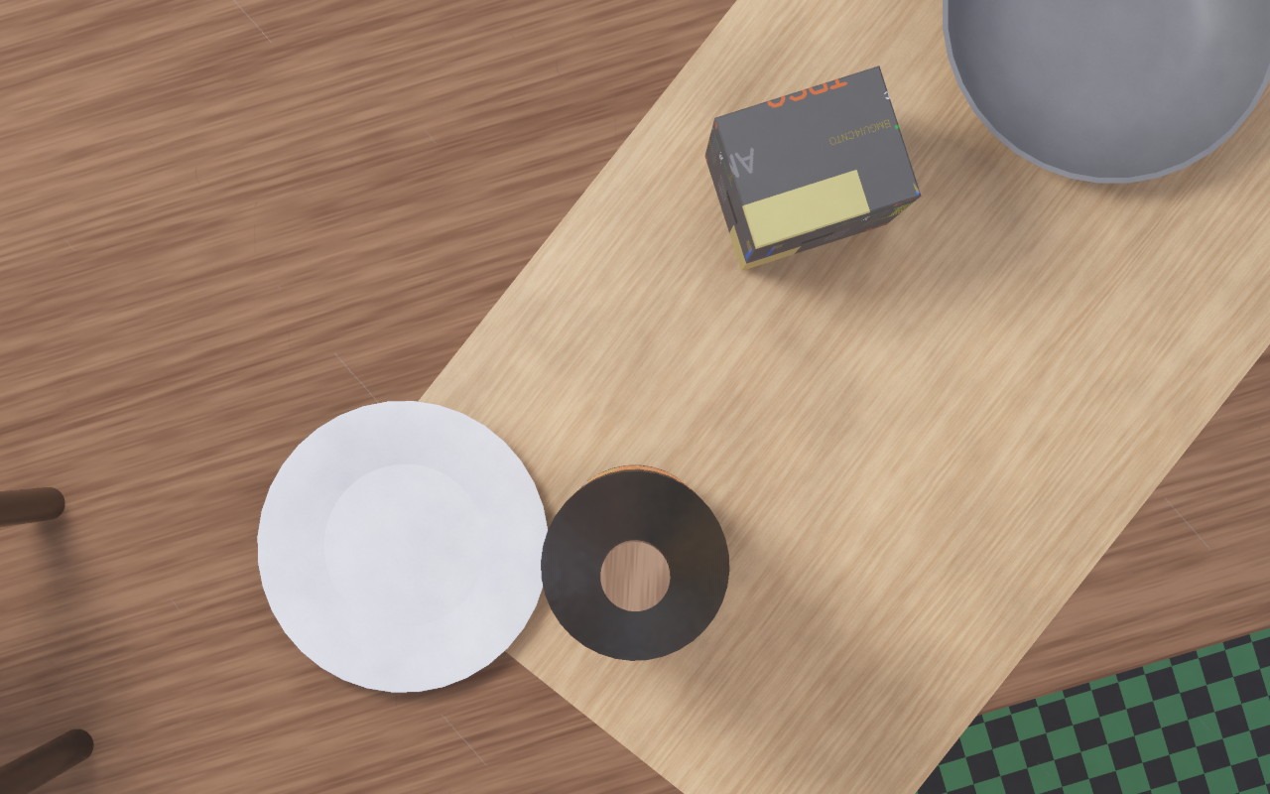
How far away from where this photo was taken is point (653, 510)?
1046 mm

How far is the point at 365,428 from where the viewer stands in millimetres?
1295

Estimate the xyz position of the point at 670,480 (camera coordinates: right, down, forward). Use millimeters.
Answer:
(16, 39, 1074)

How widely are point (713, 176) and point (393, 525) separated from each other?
266 mm

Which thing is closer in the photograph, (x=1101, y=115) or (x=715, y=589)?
(x=715, y=589)

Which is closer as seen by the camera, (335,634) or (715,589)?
(715,589)

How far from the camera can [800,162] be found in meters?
1.151

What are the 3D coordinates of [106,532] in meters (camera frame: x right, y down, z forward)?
(-0.299, 0.077, 1.308)

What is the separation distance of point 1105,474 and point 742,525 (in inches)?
8.17

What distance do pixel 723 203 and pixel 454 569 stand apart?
255 millimetres

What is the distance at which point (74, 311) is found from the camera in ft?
4.299

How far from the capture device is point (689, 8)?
51.70 inches

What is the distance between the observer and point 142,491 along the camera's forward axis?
1.309 meters

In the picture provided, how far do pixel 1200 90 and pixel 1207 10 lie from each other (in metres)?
0.046

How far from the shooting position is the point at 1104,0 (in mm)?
1309

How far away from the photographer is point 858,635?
130.7 centimetres

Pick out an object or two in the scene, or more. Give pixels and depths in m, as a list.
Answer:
- box (810, 168): 1.151 m
